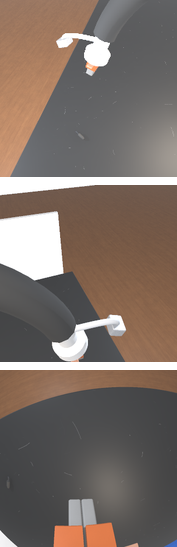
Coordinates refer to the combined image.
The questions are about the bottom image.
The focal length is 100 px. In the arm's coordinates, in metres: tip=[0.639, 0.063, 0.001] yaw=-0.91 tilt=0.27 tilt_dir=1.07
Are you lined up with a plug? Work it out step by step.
Plug: at (8, 482)
Spot straight below the gripper: (81, 467)
Gap right in the picture ≈ -0.178 m
Gap up in the picture ≈ -0.047 m
Picture right, in the arm's axes = (cos(yaw), sin(yaw)) = (cos(-0.91), sin(-0.91)) = (0.614, -0.790)
Picture up, in the arm's axes = (-sin(yaw), cos(yaw)) = (0.790, 0.614)
Move = gap right × picture right + gap up × picture up = -0.178 × (0.614, -0.790) + (-0.047) × (0.790, 0.614) = (-0.146, 0.112) m
Target = tip + move = (0.639, 0.063) + (-0.146, 0.112) = (0.493, 0.175) m
Distance to move = √((-0.146)² + 0.112²) = 0.184 m
Lined up (within 0.02 m)? 0.184 ≥ 0.02, so no
